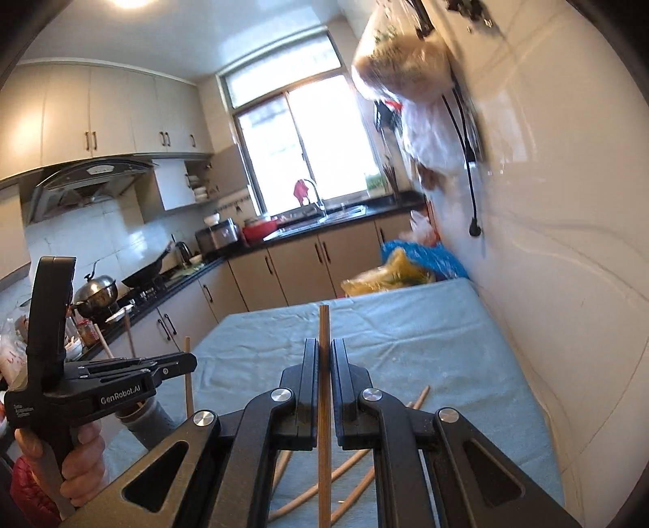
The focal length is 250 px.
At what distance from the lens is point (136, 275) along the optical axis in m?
1.216

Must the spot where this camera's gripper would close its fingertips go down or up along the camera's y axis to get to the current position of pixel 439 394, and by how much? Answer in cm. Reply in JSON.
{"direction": "down", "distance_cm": 11.8}

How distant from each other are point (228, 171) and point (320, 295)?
1434 mm

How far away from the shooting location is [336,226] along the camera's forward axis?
1510 millimetres

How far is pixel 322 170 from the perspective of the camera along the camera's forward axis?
6.564ft

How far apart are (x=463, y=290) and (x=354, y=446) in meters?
0.545

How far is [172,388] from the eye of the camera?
0.453m

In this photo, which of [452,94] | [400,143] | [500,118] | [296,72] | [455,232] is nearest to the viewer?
[500,118]

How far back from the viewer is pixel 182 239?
6.563 feet

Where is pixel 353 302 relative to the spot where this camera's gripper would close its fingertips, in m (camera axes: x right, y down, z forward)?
(0.084, 0.018, 0.487)

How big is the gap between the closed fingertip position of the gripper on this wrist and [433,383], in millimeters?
265

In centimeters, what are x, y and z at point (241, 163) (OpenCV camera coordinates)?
(-70.5, -105.9, 200.1)

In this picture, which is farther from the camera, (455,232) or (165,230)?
(165,230)

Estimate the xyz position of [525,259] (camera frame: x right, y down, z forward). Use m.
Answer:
(0.403, -0.043, 0.362)

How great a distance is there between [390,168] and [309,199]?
671mm

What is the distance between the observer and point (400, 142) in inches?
56.09

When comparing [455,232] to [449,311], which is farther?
[455,232]

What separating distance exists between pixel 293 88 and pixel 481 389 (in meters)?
2.407

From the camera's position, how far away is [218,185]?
2114 mm

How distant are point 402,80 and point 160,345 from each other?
1445 mm

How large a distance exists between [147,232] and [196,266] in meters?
0.579

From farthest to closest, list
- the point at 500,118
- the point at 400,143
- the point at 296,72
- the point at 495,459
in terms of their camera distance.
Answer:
the point at 296,72, the point at 400,143, the point at 500,118, the point at 495,459

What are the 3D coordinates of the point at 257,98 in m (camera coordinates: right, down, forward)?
(-0.580, -1.704, 1.817)

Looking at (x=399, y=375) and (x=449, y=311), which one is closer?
(x=399, y=375)

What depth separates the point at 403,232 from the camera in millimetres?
1429

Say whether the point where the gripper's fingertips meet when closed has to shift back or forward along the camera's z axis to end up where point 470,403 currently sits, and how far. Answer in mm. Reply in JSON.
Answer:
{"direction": "forward", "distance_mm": 122}

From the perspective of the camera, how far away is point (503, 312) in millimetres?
512
